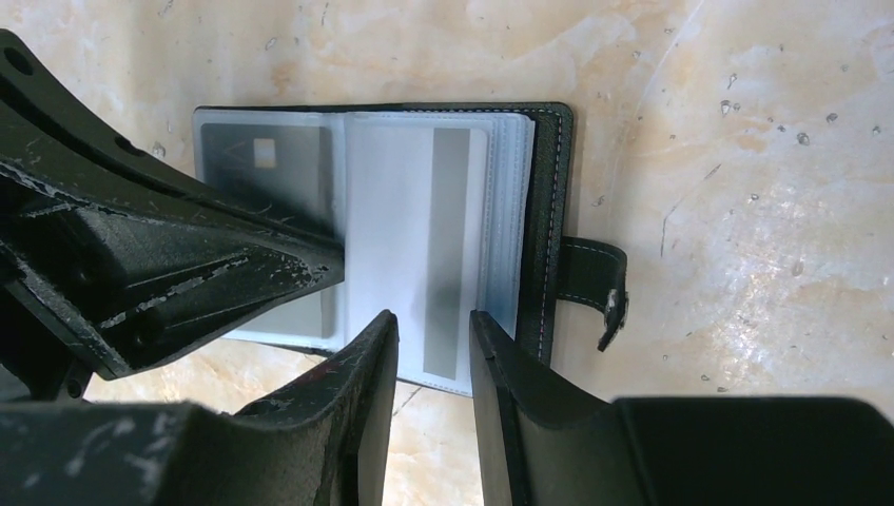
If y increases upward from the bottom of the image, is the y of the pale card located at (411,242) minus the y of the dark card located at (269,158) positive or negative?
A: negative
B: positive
A
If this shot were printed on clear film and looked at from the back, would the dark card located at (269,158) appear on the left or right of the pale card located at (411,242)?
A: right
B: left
A
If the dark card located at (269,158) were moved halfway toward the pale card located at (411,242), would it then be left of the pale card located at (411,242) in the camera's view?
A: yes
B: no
A
